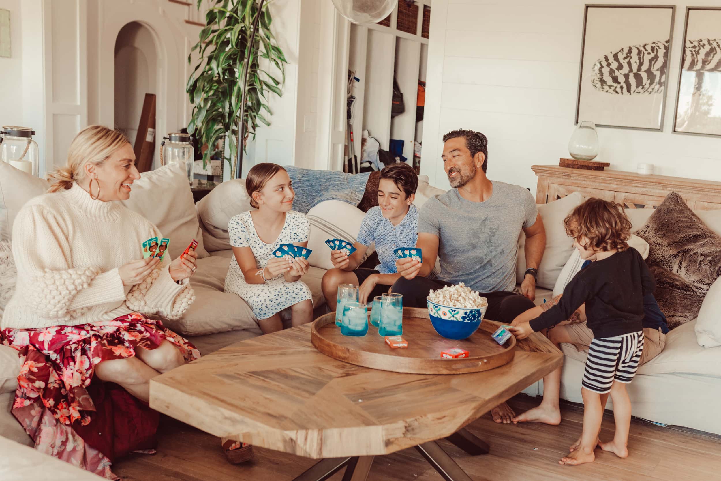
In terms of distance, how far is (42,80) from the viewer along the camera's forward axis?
477 cm

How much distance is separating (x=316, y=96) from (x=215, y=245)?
2821mm

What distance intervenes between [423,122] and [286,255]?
316cm

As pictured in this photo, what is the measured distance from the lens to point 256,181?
2705mm

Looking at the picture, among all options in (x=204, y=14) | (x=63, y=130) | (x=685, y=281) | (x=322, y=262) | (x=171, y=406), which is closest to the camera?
(x=171, y=406)

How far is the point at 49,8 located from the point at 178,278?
3453 millimetres

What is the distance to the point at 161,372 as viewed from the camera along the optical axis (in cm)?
209

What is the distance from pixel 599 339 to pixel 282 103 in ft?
12.9

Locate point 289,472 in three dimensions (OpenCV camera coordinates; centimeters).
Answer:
(-23, 74, 206)

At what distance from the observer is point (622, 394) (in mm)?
2344

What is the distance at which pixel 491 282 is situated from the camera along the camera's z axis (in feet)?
9.00

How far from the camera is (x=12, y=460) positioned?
0.95 meters

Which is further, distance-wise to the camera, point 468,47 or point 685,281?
point 468,47

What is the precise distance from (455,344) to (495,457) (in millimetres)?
584

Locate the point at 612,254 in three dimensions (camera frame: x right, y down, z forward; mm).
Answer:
(865, 48, 2227)

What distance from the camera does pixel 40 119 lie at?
4.85 metres

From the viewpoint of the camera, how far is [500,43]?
16.3 feet

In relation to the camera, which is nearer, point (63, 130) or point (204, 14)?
point (63, 130)

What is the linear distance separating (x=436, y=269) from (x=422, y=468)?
110cm

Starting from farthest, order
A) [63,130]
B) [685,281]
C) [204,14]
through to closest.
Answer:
[204,14], [63,130], [685,281]

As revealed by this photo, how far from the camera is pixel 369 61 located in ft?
22.3

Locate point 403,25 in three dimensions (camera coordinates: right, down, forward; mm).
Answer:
(451, -2263, 6816)

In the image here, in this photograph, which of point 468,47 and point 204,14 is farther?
point 204,14
